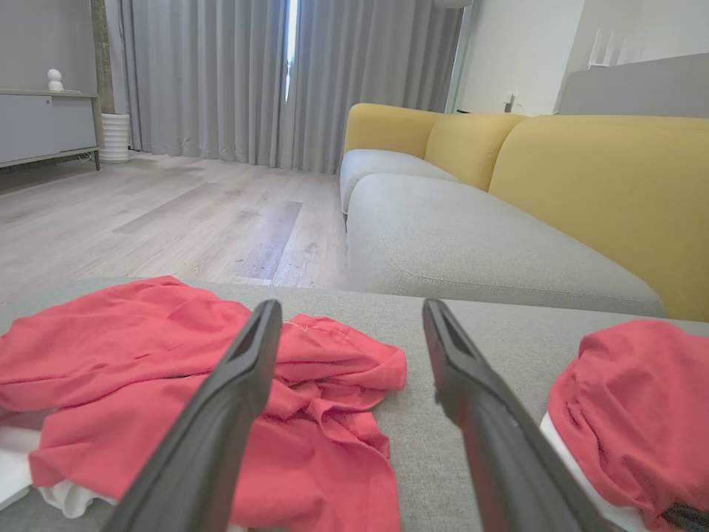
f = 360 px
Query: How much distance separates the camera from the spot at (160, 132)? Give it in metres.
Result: The spot at (160, 132) sits about 3.41 metres away.
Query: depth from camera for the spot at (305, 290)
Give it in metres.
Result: The spot at (305, 290) sits about 0.43 metres away.
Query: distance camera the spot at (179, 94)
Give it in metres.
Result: About 3.32 metres.
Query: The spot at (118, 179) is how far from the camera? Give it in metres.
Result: Looks like 2.33 metres.
